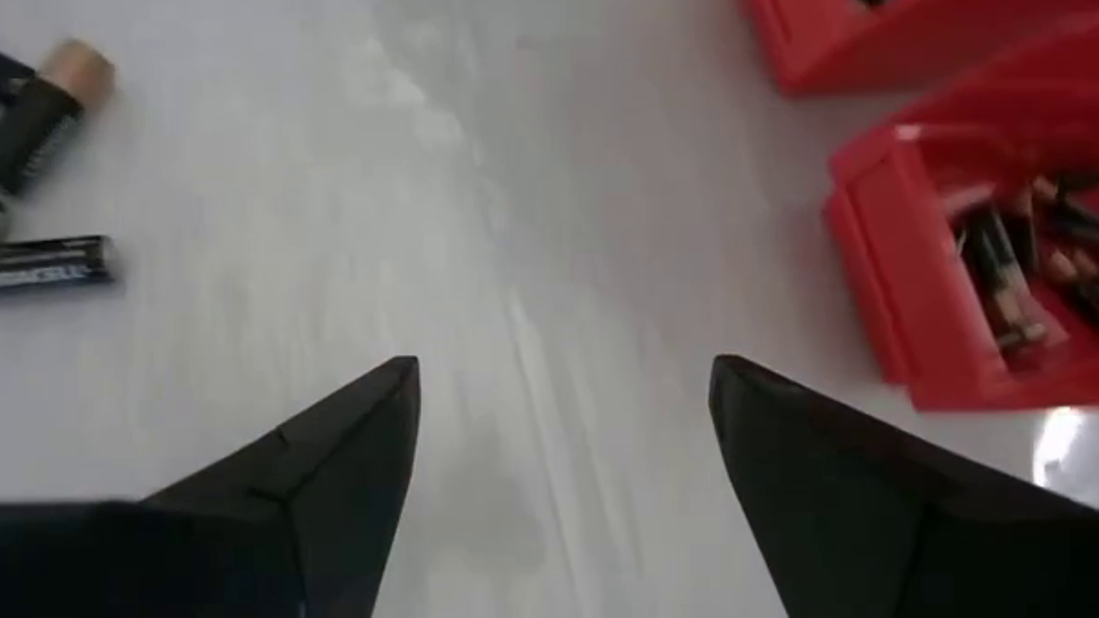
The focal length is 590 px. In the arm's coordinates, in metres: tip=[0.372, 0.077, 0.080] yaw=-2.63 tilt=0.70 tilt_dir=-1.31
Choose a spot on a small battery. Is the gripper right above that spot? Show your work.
Small battery: pixel (64, 92)
Going straight down, the gripper lands at: (492, 425)
Gap right in the image ≈ -0.130 m
Gap up in the image ≈ 0.089 m
Image right, in the arm's axes = (cos(yaw), sin(yaw)) = (cos(-2.63), sin(-2.63)) = (-0.872, -0.490)
Image up, in the arm's axes = (-sin(yaw), cos(yaw)) = (0.490, -0.872)
Move = gap right × image right + gap up × image up = -0.130 × (-0.872, -0.490) + 0.089 × (0.490, -0.872) = (0.157, -0.014) m
New position = tip + move = (0.372, 0.077) + (0.157, -0.014) = (0.529, 0.063) m
Distance to move = √(0.157² + (-0.014)²) = 0.158 m
Lined up (within 0.02 m)? 0.158 ≥ 0.02, so no
